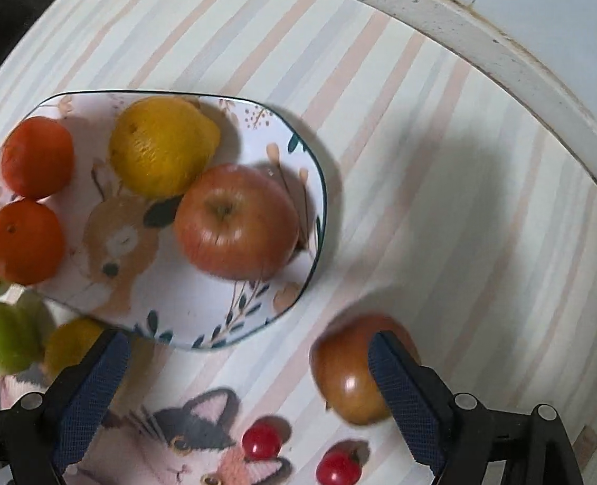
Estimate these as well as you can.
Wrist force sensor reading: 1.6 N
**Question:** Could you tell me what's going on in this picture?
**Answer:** A robot gripper with two dark fingers is open above a striped cloth. A decorated plate holds several orange, yellow and reddish fruits, and more fruit lies around it, including two small shiny red ones. A cartoon cat's face is printed near the bottom.

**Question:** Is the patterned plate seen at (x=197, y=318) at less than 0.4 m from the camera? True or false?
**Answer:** true

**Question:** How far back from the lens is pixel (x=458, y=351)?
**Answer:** About 0.21 m.

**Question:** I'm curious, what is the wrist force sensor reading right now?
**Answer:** The wrist force sensor reads 1.6 N.

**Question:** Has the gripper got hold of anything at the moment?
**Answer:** No, its jaws look open and empty

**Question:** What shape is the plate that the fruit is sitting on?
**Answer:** Oblong with rounded corners

